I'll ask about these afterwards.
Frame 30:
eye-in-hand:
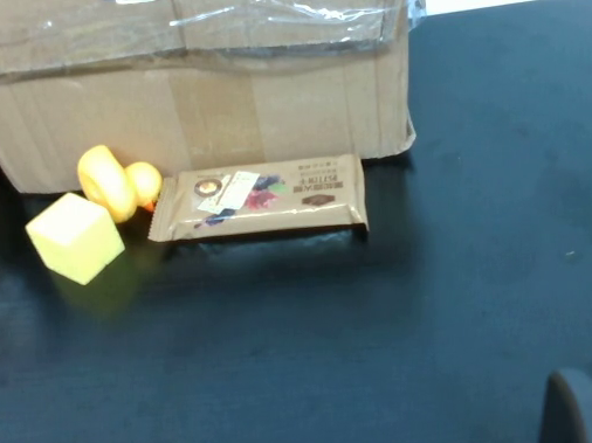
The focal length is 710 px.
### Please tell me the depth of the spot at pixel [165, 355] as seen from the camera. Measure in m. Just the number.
0.391

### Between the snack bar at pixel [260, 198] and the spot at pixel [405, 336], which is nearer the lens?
spot at pixel [405, 336]

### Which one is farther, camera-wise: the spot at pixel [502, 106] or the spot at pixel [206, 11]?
spot at pixel [502, 106]

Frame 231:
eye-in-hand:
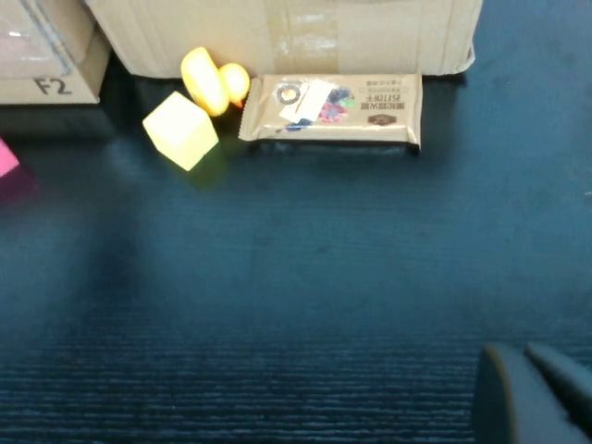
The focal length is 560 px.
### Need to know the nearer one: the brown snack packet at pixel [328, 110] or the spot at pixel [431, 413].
spot at pixel [431, 413]

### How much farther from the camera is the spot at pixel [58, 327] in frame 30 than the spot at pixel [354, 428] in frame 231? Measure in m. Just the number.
0.086

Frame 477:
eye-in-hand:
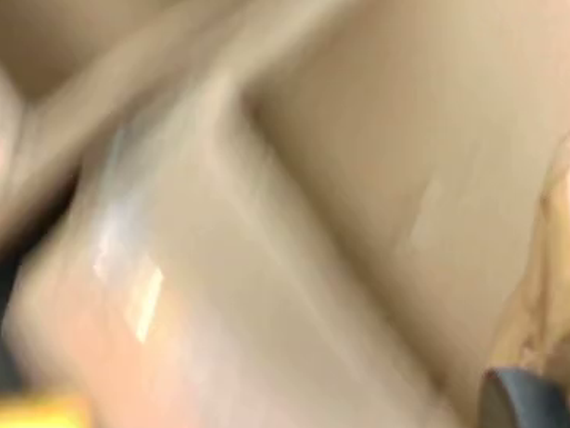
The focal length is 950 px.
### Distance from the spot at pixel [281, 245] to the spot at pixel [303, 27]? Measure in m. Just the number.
0.074

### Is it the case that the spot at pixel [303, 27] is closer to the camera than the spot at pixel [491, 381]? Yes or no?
No

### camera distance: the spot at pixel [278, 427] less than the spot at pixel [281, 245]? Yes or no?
No

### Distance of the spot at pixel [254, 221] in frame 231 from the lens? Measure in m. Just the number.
0.408

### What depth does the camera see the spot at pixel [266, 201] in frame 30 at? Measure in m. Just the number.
0.448

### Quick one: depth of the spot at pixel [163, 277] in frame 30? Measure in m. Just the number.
0.435

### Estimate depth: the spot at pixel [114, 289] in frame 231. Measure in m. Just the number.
0.394

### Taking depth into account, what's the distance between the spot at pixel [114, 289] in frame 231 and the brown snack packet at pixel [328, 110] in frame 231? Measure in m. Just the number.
0.203

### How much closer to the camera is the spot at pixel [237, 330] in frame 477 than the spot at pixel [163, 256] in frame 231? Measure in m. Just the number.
0.119

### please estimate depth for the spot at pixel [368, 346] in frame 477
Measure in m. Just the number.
0.256

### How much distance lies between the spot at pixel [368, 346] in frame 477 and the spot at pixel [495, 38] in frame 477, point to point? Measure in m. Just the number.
0.192

